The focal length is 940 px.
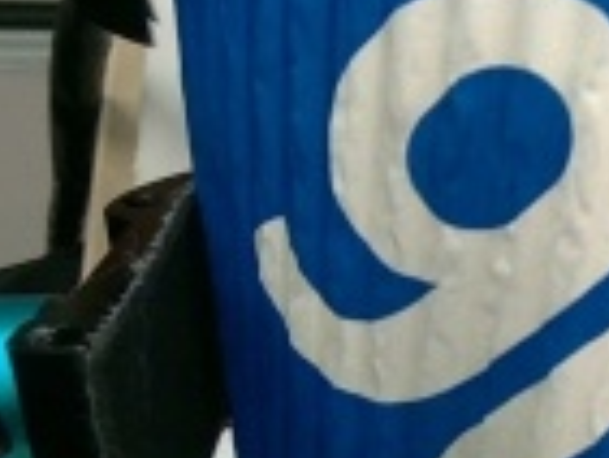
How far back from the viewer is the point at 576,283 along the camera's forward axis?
0.071 metres

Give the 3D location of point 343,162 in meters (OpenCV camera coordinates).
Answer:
(0.003, -0.005, 0.075)

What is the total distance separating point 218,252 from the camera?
0.089 meters

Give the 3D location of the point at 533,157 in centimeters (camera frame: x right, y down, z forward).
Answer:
(1.7, -0.5, 7.0)

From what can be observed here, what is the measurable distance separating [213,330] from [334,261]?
0.081ft

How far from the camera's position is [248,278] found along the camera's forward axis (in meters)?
0.085

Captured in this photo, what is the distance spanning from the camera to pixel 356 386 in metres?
0.080

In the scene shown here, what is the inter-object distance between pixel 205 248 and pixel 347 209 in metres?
0.024

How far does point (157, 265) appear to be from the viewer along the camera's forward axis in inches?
3.43

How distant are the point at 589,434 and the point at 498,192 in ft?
0.071

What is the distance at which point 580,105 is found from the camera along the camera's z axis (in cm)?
6.8

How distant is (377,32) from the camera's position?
0.072 m

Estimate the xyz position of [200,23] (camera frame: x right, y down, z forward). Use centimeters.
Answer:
(-0.8, -1.7, 8.4)

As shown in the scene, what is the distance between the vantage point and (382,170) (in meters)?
0.074

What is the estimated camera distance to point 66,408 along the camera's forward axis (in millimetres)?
76
